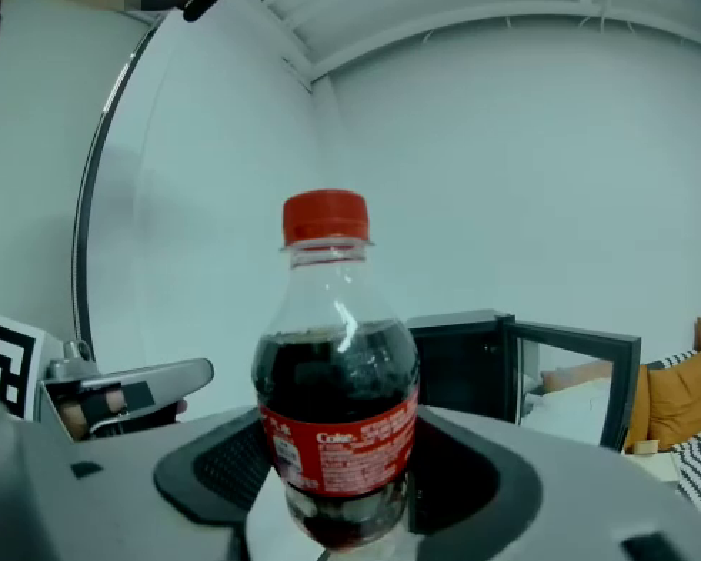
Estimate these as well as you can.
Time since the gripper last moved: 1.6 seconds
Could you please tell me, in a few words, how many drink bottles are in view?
One bottle.
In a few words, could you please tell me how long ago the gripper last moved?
1.6 seconds ago
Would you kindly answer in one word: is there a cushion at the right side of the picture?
Yes
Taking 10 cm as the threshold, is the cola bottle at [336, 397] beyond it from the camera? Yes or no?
no
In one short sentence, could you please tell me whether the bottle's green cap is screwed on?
The cap is on the bottle, but it is red rather than green.
